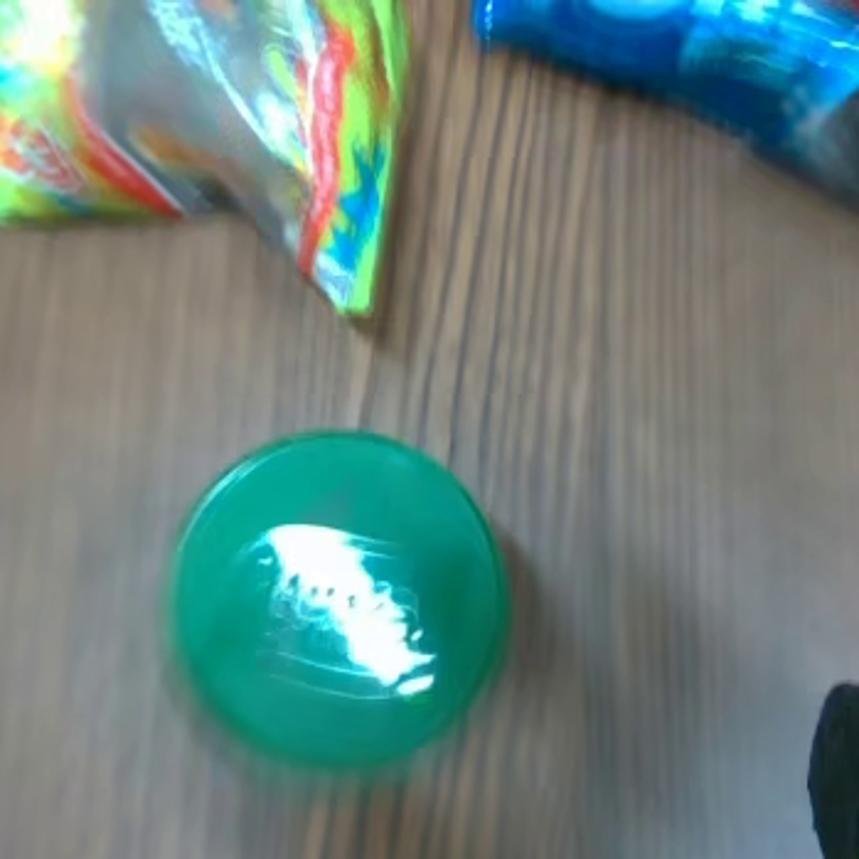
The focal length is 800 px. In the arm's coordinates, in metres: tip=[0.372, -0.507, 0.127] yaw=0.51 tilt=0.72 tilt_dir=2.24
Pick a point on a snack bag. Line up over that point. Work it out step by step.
Snack bag: at (168, 109)
Going straight down, the gripper lands at: (406, 705)
Error right in the image: about -0.066 m
Error up in the image: about 0.148 m
Image right, in the arm's axes = (cos(yaw), sin(yaw)) = (cos(0.51), sin(0.51)) = (0.873, 0.488)
Image up, in the arm's axes = (-sin(yaw), cos(yaw)) = (-0.488, 0.873)
Move = error right * image right + error up * image up = -0.066 * (0.873, 0.488) + 0.148 * (-0.488, 0.873) = (-0.130, 0.097) m
New position = tip + move = (0.372, -0.507) + (-0.130, 0.097) = (0.242, -0.410) m
Length of the move = sqrt((-0.130)^2 + 0.097^2) = 0.162 m
Already lined up (within 0.02 m)? 0.162 >= 0.02, so no
